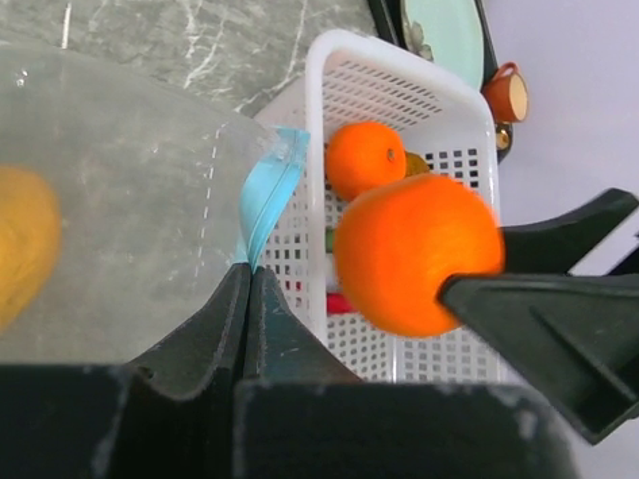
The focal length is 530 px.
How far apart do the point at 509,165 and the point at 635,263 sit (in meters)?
0.54

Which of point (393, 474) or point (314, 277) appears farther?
point (314, 277)

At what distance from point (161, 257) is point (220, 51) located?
0.549 feet

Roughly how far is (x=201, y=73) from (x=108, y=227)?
0.456 ft

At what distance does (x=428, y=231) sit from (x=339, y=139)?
25.5 cm

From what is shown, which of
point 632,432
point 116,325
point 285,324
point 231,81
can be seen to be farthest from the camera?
point 632,432

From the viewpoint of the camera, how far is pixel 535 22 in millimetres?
772

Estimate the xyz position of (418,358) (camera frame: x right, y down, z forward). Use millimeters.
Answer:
(97, 118, 543)

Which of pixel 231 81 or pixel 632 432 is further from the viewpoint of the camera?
pixel 632 432

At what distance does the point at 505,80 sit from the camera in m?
0.70

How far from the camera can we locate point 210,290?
386 mm

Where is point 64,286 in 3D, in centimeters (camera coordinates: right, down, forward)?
(-15.3, 2.8, 30.6)

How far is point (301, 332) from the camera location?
0.320 feet

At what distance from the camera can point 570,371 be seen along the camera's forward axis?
219mm

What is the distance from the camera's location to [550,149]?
74.9 centimetres

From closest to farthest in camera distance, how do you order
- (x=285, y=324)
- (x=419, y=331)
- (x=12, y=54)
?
1. (x=285, y=324)
2. (x=419, y=331)
3. (x=12, y=54)

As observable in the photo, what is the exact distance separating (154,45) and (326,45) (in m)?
0.12

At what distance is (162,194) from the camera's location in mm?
358

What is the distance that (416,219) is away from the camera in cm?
21.7

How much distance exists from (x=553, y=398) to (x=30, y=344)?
10.48 inches

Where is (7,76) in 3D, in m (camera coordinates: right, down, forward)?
(-0.177, -0.092, 0.281)

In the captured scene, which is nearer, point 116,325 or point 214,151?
point 116,325

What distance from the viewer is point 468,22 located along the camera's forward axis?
68.3cm
